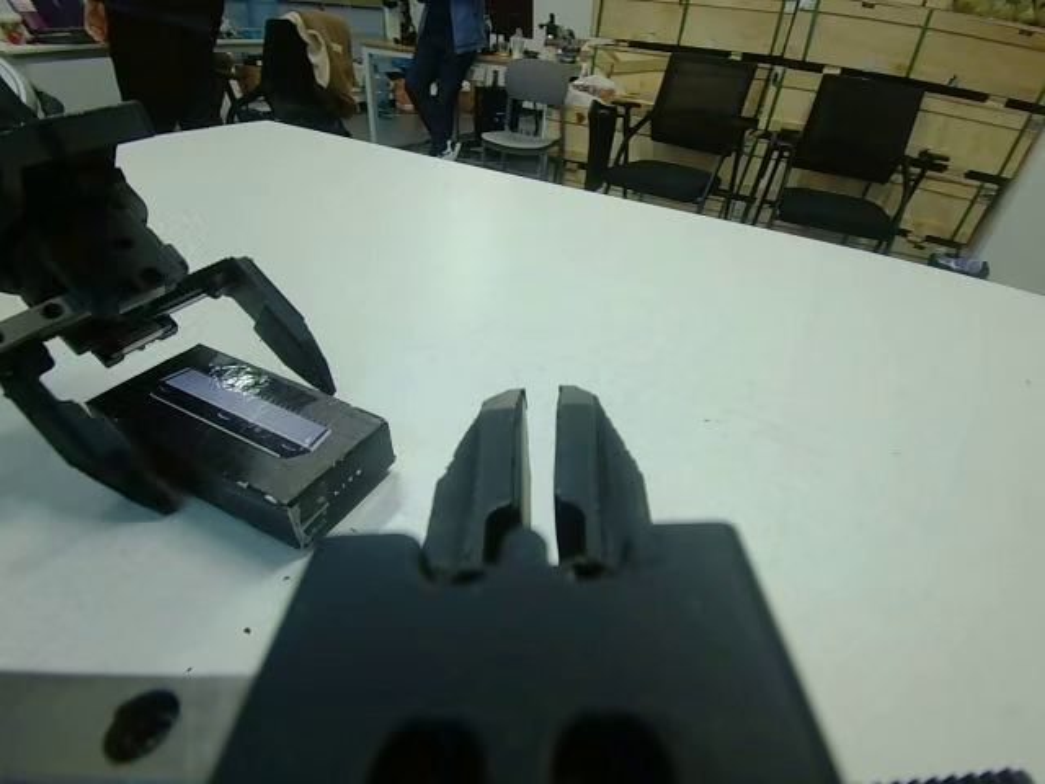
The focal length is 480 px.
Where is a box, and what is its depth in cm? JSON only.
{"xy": [312, 474], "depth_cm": 18.3}
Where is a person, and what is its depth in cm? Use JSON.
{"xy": [449, 49], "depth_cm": 311.4}
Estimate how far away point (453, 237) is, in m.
0.47
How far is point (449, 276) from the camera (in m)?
0.40
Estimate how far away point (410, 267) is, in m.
0.41
